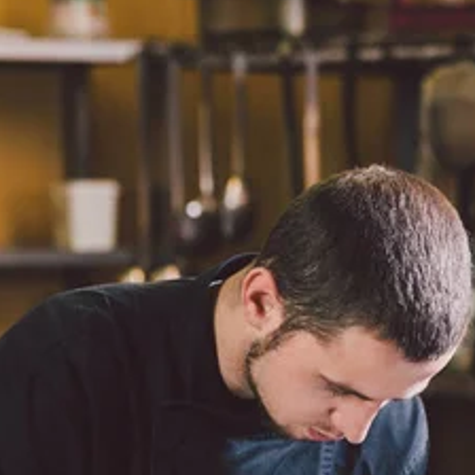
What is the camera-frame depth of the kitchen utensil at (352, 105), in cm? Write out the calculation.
Edge pixels: (349, 43), (352, 168)
Actual size across the line of sight ≈ 25.4 cm
Size in pixels = √((352 - 349)² + (168 - 43)²) = 125 px
Focal length ≈ 3200 px
Distance = focal length · actual size / size in pixels = 3200 · 25.4 / 125 = 650.2 cm
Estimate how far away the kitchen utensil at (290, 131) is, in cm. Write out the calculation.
Edge pixels: (286, 66), (298, 194)
Actual size across the line of sight ≈ 26.6 cm
Size in pixels = √((298 - 286)² + (194 - 66)²) = 129 px
Distance = focal length · actual size / size in pixels = 3200 · 26.6 / 129 = 659.8 cm
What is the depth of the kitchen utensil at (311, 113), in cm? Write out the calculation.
Edge pixels: (311, 53), (311, 185)
Actual size across the line of sight ≈ 26.7 cm
Size in pixels = 185 - 53 = 132 px
Distance = focal length · actual size / size in pixels = 3200 · 26.7 / 132 = 647.3 cm
